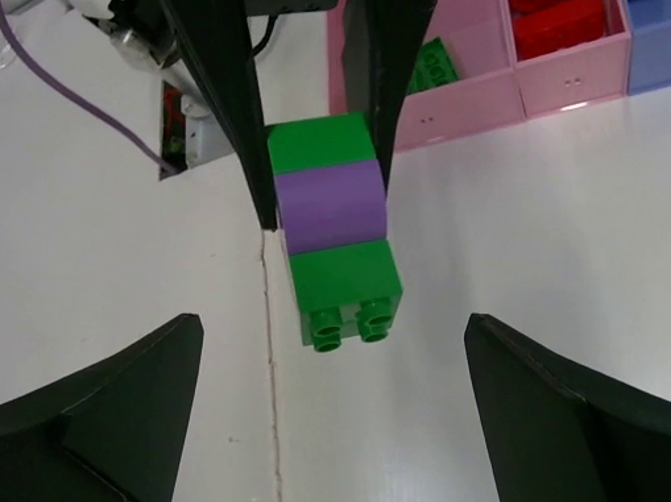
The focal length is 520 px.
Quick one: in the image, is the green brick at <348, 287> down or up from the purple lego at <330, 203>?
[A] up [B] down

B

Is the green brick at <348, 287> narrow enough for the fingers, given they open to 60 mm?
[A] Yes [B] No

A

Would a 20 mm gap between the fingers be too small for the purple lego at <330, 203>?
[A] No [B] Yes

B

